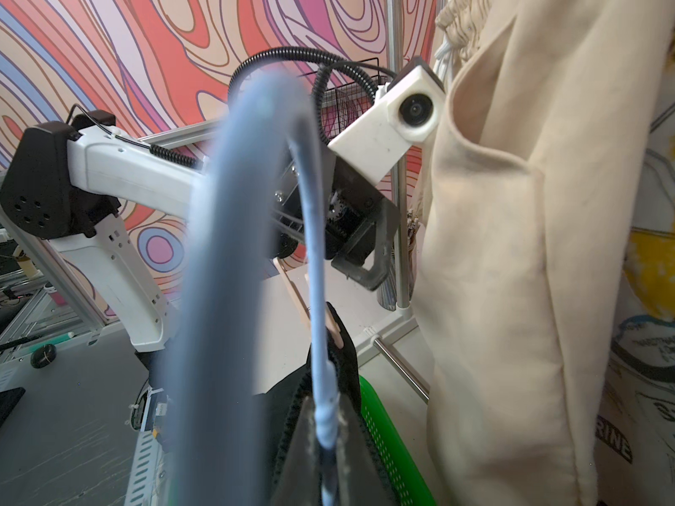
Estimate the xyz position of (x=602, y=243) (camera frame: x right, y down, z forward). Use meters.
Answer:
(0.098, -0.003, 0.110)

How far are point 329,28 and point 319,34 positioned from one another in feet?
0.082

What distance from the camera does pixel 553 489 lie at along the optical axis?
168 mm

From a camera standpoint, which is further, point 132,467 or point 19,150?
point 132,467

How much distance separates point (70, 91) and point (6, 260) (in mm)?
809

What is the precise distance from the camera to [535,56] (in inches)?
4.05

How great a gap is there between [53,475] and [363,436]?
2.131ft

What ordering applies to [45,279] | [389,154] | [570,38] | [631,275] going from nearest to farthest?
[570,38]
[631,275]
[389,154]
[45,279]

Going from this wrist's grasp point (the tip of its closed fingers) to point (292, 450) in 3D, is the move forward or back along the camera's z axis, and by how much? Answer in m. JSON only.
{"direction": "back", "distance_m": 0.025}

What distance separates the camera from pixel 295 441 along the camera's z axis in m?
0.073

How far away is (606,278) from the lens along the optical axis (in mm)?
110

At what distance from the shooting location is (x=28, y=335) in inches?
27.90

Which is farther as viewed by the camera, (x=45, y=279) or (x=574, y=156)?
(x=45, y=279)

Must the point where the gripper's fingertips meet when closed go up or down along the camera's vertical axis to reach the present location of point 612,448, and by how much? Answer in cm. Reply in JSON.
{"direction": "down", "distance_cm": 9.5}

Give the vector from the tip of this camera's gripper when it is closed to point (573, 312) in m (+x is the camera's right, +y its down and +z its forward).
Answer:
(0.097, -0.029, 0.021)

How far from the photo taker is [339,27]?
0.630 m

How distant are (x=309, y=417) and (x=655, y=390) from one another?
209 millimetres

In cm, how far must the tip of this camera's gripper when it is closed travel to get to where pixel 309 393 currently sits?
1.2

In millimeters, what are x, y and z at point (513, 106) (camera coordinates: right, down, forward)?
(65, -51, 108)

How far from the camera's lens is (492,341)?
145 millimetres

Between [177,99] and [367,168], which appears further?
[177,99]

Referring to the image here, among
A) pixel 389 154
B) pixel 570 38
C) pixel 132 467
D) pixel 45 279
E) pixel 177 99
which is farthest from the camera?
pixel 45 279

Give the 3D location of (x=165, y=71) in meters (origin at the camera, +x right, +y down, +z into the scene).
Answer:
(-0.341, -0.335, 0.542)

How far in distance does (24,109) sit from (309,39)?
1.830 feet

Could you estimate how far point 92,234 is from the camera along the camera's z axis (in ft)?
1.050

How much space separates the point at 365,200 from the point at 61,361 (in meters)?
0.815

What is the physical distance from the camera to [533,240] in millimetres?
117
